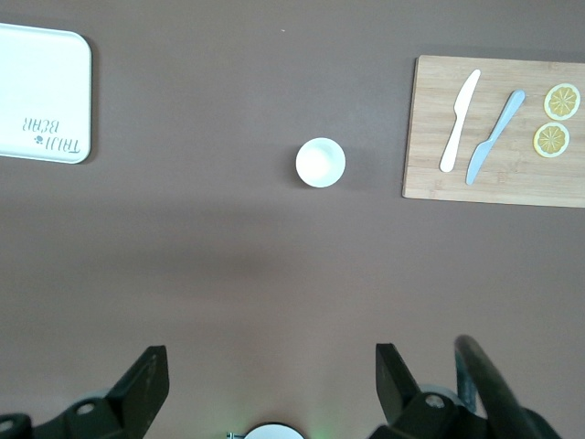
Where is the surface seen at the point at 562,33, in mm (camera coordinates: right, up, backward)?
(446, 312, -585)

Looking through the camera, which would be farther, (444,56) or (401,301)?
(401,301)

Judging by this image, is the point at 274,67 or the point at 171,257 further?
the point at 171,257

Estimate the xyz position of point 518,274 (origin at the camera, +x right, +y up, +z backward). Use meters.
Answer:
(0.420, -0.101, -0.657)

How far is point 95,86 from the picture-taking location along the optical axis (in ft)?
2.01

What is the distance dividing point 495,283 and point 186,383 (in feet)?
2.08

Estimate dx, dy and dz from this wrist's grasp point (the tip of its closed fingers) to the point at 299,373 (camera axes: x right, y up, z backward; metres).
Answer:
(0.020, -0.243, -0.536)

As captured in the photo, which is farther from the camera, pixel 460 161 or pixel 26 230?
pixel 26 230

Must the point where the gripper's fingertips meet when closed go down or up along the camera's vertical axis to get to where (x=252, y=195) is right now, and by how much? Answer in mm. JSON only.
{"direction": "up", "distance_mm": 106}

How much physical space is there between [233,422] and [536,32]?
91.1 cm

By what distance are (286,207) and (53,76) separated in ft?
1.52

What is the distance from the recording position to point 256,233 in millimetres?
653

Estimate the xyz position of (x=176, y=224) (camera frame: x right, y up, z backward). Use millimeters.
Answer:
(-217, -7, -652)

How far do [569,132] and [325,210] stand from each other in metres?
0.44

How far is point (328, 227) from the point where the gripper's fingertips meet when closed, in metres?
0.49

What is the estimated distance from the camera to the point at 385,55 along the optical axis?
1.958 feet

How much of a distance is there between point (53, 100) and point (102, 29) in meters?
0.15

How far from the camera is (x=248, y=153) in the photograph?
0.63 metres

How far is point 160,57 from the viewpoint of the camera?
60.3 centimetres

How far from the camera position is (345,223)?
64.7 centimetres

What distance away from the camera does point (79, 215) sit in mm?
652

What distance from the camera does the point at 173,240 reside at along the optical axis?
65.7 centimetres

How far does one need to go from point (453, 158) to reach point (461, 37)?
0.20 meters

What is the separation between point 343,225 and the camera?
0.65 meters

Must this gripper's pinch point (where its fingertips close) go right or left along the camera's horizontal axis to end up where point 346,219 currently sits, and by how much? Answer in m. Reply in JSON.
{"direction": "right", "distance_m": 0.106}
